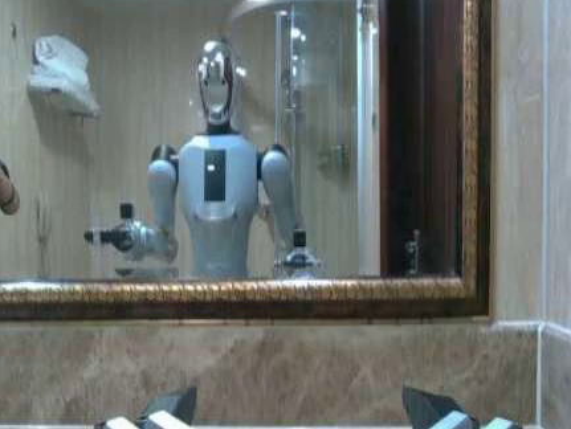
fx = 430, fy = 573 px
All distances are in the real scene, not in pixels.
How far from pixel x=229, y=89 is pixel x=168, y=197? Tell me briefly.
Straight line: 38 centimetres.

What depth does the camera see pixel x=229, y=89 at? Tell me briefly.
About 154 centimetres.

Give me the depth of pixel x=388, y=8. Tell me briefly.
It's 185 centimetres away.

Say the depth of pixel x=390, y=141. Tell me briefly.
178 centimetres or so.

how far away is pixel x=514, y=20 from the camera in this shot
Tell me briefly.
I'd estimate 70 centimetres.

Compute the depth of pixel x=168, y=197 in camera coordinates. Tell me briefly.
161 centimetres.

